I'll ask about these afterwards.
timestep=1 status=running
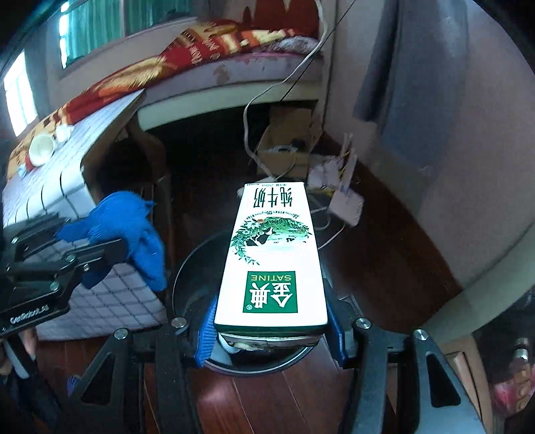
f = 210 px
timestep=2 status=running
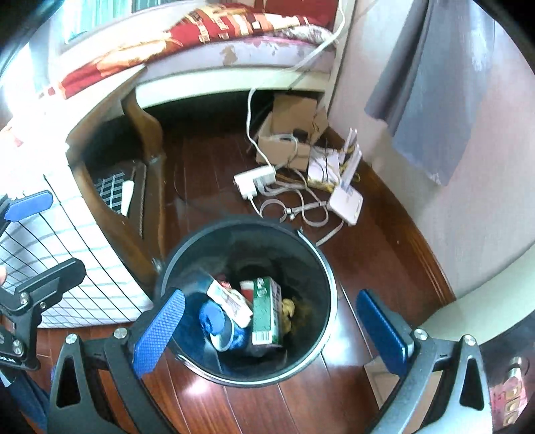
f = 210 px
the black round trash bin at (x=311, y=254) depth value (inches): 11.6
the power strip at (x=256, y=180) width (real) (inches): 3.5
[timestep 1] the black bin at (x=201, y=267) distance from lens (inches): 13.7
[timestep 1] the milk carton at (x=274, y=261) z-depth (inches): 4.4
